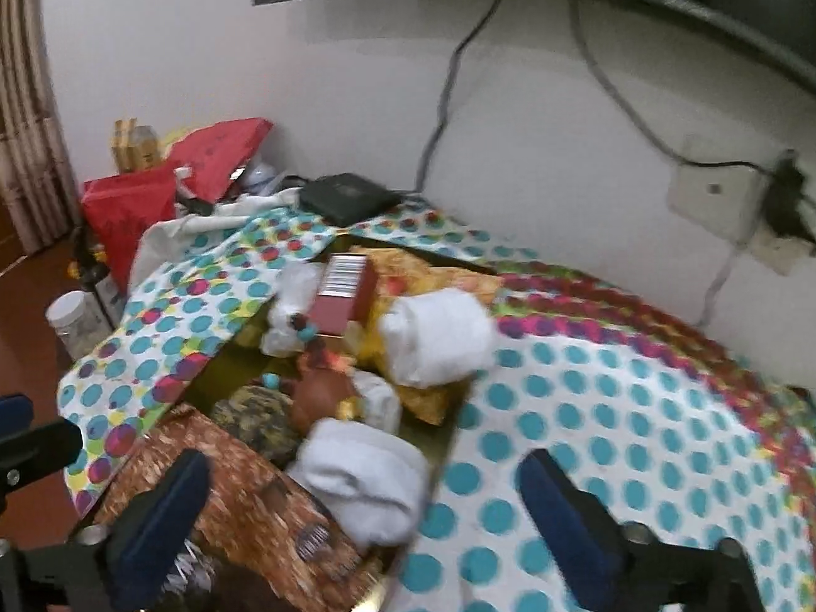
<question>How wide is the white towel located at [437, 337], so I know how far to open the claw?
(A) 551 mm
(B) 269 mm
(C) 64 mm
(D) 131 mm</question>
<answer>(C) 64 mm</answer>
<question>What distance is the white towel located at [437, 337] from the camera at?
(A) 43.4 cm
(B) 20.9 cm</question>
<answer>(B) 20.9 cm</answer>
